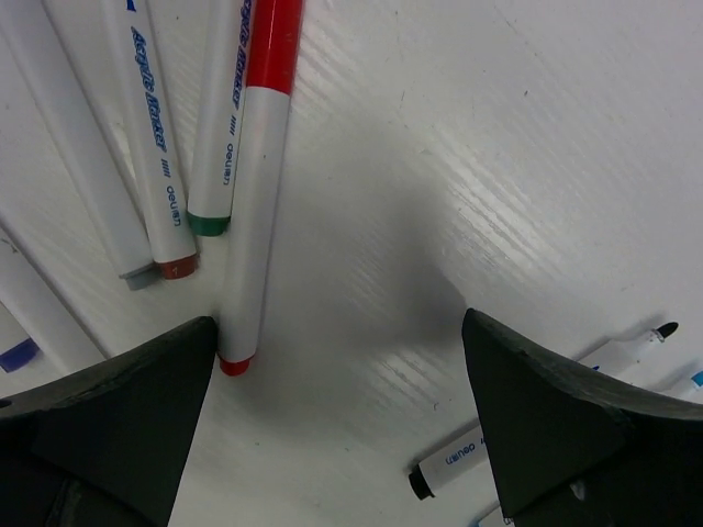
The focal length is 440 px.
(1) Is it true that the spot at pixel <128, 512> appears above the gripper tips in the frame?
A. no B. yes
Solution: A. no
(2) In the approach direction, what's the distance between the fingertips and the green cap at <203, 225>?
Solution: 0.6 in
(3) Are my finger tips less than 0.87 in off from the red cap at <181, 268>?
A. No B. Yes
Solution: A. No
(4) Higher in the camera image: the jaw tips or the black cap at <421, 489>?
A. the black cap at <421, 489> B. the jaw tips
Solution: B. the jaw tips
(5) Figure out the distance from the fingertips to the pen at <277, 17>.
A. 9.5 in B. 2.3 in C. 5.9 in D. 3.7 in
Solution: D. 3.7 in
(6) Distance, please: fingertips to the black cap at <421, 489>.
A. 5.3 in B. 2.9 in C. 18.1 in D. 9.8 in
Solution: B. 2.9 in
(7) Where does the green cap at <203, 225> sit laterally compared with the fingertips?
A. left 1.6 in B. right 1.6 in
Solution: A. left 1.6 in
